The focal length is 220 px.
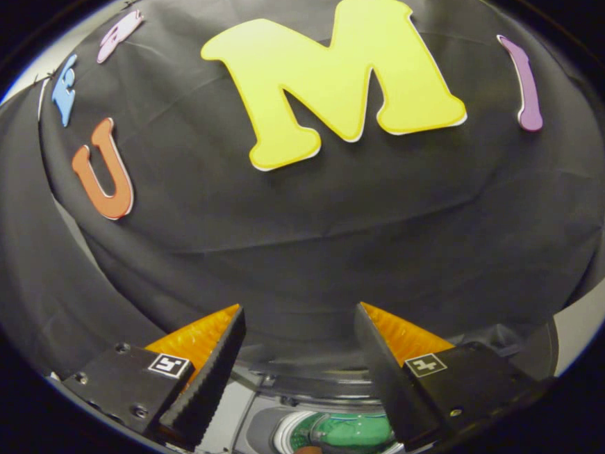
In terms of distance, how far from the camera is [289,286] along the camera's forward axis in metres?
0.450

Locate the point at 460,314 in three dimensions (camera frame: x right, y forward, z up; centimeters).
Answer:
(42.6, 44.3, -27.5)

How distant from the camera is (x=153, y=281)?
0.529 meters

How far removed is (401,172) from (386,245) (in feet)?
0.495

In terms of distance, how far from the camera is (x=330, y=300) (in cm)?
45.3

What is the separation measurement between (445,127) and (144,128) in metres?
0.504

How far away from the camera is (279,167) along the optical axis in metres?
0.323

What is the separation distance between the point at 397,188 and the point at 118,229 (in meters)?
0.663

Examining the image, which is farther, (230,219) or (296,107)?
(230,219)

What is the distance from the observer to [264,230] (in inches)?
15.36

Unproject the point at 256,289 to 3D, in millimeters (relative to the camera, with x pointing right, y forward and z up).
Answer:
(-101, 469, -158)

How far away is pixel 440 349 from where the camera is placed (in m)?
0.076

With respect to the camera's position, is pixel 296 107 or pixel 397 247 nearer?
pixel 296 107

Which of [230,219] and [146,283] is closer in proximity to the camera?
[230,219]

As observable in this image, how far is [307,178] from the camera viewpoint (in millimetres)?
331

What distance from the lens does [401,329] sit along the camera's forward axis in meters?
0.105

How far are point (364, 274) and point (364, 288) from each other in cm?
4.0
